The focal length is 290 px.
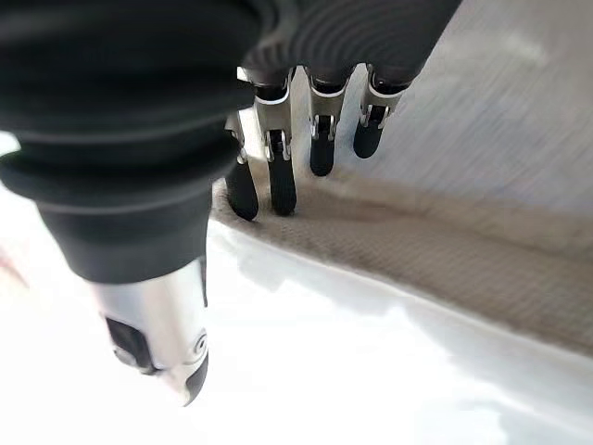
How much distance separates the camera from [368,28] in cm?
5.8

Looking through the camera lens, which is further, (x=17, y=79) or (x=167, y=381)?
(x=167, y=381)

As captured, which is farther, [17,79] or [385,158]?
[385,158]

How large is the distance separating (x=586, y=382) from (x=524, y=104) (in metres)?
0.128

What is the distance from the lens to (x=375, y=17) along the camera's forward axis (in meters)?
0.055

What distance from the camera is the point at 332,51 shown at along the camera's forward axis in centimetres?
6.6

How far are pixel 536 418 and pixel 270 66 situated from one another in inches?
7.40

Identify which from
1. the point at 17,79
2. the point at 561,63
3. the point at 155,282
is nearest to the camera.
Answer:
the point at 17,79

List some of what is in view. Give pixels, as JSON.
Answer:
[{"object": "textured hem", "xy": [416, 259]}]

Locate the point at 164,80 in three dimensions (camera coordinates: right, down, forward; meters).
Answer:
(-0.019, -0.025, 0.047)

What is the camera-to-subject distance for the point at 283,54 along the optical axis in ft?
0.223

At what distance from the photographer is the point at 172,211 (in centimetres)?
6.4

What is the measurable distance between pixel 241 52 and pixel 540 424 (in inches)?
7.70

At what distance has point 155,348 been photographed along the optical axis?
0.221ft

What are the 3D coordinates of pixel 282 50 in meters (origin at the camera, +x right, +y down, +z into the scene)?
(0.000, -0.042, 0.067)

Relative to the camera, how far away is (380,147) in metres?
0.150

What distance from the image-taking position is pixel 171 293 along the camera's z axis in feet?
0.222
